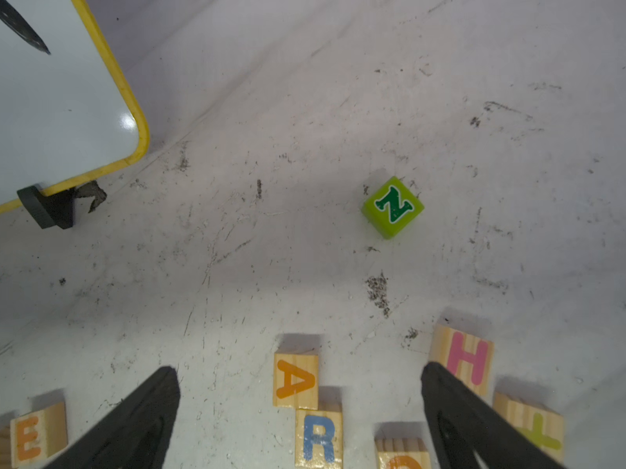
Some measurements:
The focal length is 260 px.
<question>Would telling the robot to swing its gripper leftward in the camera frame send it toward it or away from it, with respect to the block seen at x=391, y=209?</question>
<answer>away from it</answer>
<question>Hand placement for shoving the block seen at x=391, y=209 away from the gripper: right or left side of it, from the camera's view?</question>
<answer>left</answer>
